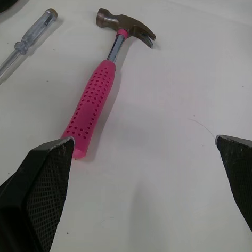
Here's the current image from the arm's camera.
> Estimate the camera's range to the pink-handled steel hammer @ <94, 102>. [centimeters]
Approximately 18.5 cm.
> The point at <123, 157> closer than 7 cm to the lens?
No.
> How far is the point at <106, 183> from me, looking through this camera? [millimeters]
Approximately 165 mm.
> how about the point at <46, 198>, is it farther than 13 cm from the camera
No.
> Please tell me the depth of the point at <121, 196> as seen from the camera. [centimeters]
Approximately 16.2 cm.
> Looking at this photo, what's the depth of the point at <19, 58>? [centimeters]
Approximately 21.1 cm.
